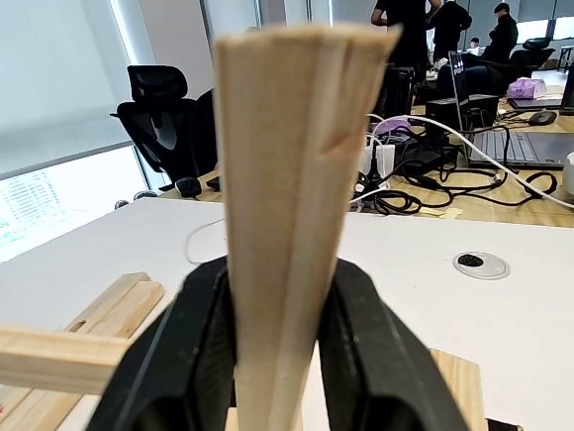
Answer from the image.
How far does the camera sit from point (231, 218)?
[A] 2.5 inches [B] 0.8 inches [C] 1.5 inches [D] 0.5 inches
[A]
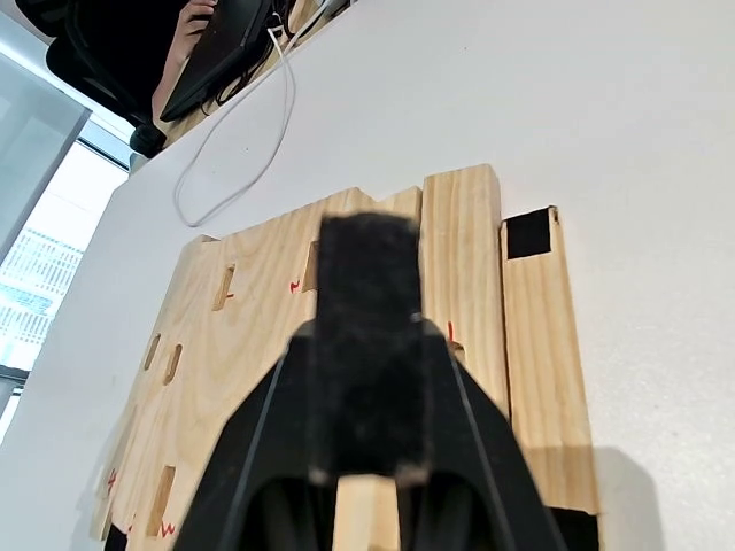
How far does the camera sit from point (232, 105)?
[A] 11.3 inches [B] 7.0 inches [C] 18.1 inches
[C]
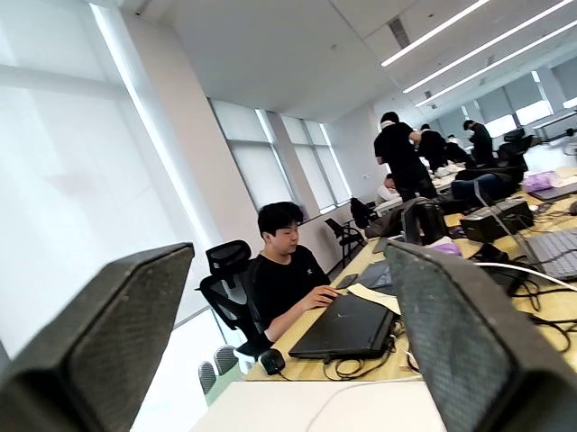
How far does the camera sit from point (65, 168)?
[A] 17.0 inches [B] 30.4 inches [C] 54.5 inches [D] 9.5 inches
[C]
